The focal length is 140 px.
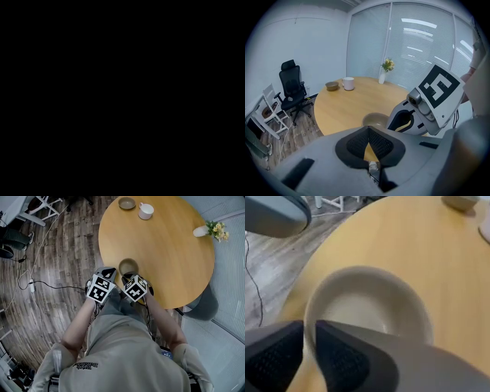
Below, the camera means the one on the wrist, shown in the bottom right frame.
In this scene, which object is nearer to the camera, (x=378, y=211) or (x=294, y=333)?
(x=294, y=333)

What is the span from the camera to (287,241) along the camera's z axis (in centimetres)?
114.4

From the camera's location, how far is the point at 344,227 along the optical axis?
10.54 inches

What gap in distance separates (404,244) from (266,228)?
25.3cm

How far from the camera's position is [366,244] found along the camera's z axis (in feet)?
0.83

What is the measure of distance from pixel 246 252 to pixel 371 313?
1.50 metres

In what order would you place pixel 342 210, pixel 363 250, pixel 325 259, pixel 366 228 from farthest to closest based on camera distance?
pixel 342 210 > pixel 366 228 > pixel 363 250 > pixel 325 259

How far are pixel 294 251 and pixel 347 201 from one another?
1.08 metres

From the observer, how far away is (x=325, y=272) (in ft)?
0.70

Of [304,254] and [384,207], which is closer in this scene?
[384,207]

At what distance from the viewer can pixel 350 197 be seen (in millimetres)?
1658

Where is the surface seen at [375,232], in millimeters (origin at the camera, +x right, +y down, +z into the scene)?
(21, -120, 274)

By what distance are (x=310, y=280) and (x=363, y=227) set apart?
163 mm

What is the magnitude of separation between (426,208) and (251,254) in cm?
144.7

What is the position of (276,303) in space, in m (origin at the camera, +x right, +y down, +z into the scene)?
(-0.641, 0.103, 0.885)

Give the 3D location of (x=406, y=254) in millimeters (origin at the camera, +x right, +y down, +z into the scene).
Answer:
(71, -68, 259)

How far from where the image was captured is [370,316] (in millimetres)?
174

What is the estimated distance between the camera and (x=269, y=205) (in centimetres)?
4.9

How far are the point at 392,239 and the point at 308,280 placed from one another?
180 mm

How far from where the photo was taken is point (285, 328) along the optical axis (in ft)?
0.29

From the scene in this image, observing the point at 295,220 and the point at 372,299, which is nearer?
the point at 295,220

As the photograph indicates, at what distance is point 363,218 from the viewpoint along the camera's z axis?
0.29 metres

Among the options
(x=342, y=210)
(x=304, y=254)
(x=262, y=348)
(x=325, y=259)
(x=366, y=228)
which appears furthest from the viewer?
(x=342, y=210)
